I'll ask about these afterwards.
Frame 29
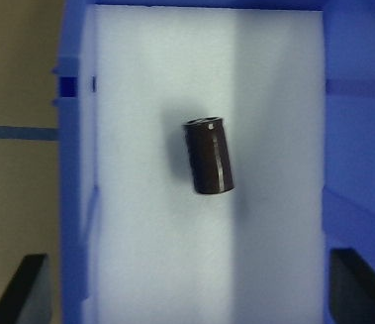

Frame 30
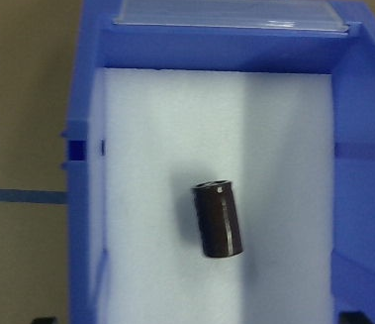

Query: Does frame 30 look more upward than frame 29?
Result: Yes.
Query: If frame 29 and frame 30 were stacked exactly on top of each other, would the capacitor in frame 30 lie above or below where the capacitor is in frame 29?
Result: Below.
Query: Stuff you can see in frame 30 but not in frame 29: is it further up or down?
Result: Up.
